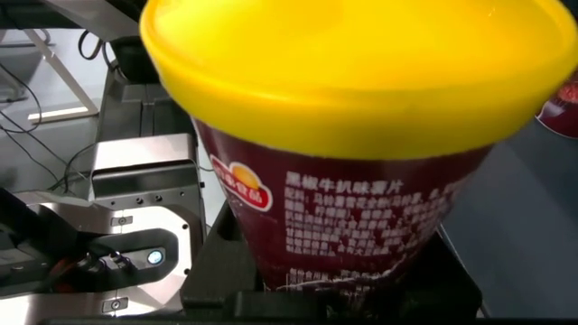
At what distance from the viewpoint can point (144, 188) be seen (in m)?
0.41

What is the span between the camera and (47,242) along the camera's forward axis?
0.26m

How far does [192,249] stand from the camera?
1.215 feet

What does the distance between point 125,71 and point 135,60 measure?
3.4cm

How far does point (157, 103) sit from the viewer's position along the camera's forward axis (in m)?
0.47

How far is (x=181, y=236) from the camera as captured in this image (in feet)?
1.22

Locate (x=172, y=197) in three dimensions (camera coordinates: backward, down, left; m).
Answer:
(-0.404, 0.049, 0.158)

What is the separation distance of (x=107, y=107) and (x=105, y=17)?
0.443 feet

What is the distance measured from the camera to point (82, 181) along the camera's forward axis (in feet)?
3.67

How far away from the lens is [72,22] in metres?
0.40

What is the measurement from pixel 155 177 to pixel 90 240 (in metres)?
0.11

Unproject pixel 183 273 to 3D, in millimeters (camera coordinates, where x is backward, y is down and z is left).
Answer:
(-364, 138, 129)

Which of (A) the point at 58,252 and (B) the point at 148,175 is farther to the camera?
(B) the point at 148,175

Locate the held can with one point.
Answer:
(352, 208)

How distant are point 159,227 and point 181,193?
0.06m

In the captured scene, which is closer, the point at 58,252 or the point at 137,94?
the point at 58,252

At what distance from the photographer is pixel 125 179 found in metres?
0.40
